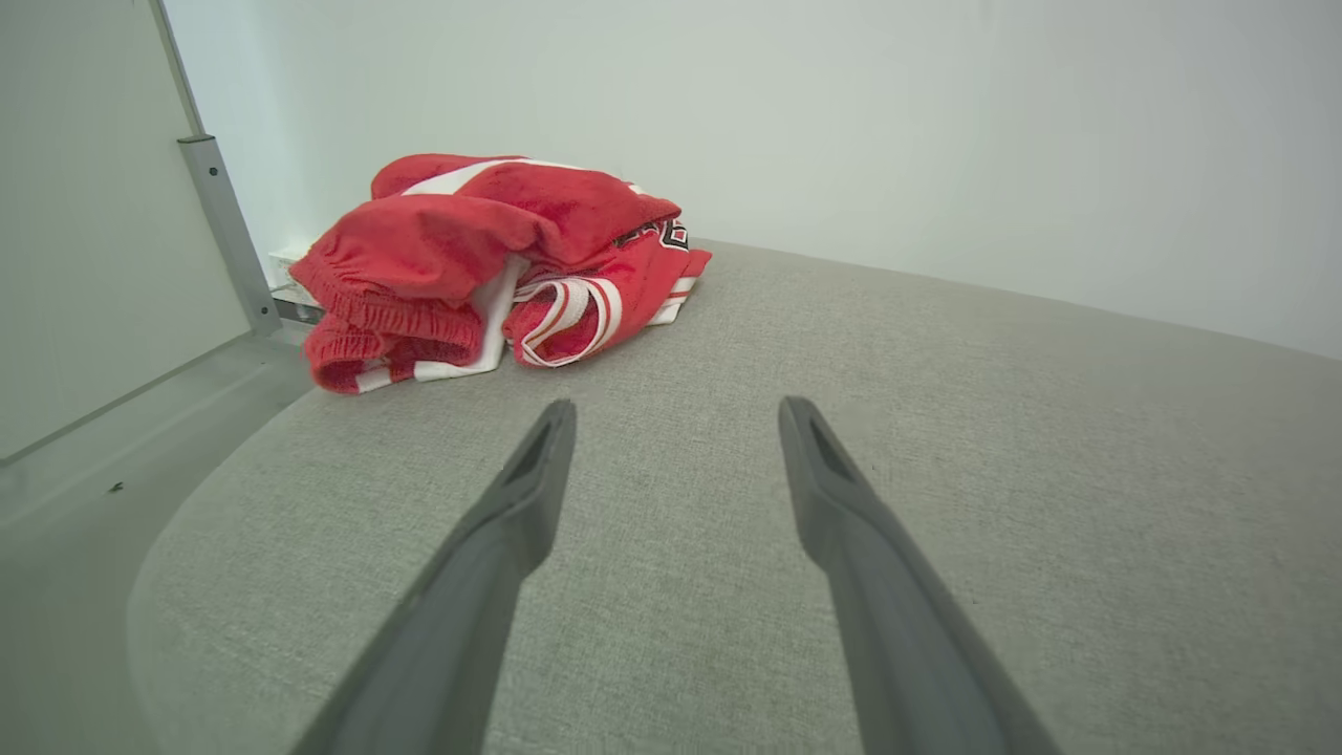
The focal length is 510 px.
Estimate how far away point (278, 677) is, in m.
0.182
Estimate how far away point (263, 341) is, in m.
0.912
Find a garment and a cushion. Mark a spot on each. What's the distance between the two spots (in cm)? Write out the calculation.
Garment: at (412, 268), depth ≈ 25.5 cm
Cushion: at (1097, 449), depth ≈ 26.8 cm
Difference in the image plane ≈ 37.4 cm
Depth difference = 26.8 − 25.5 = 1.3 cm
Straight-line distance = √(difference in the image plane² + depth difference²) = √(37.4² + 1.3²) = 37.4 cm
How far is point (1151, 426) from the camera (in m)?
0.286
